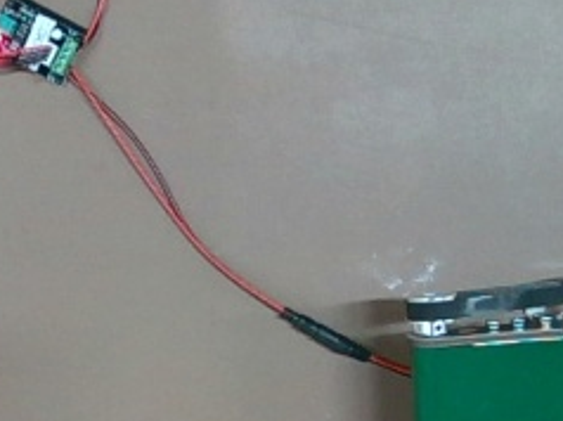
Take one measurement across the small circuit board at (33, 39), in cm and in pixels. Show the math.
True size: about 3.3 cm
Opposite edges: (21, 64), (48, 11)
Size in the image = sqrt((48 - 21)^2 + (64 - 11)^2) = 59 px
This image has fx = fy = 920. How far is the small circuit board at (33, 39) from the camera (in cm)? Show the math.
Depth = focal length * true size / size in the image = 920 * 3.3 / 59 = 51.5 cm
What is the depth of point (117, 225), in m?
0.55
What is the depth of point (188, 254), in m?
0.55
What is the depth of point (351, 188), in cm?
54.7
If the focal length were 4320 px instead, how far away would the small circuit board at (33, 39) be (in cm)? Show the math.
Depth = focal length * true size / size in the image = 4320 * 3.3 / 59 = 241.6 cm
